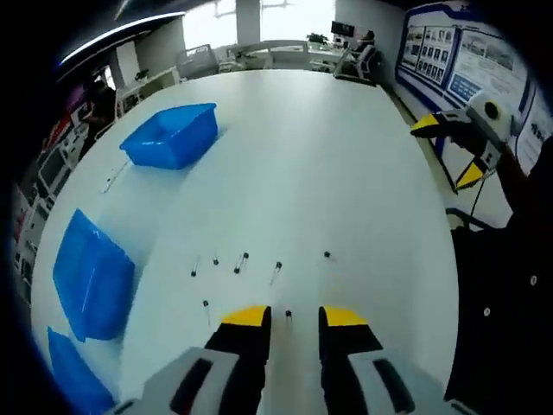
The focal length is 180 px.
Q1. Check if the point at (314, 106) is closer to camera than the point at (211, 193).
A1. No

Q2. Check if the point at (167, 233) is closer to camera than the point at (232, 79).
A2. Yes

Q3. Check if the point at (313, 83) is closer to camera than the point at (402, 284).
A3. No

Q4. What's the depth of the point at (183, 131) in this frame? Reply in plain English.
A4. Measured from the camera, the point at (183, 131) is 190 millimeters away.

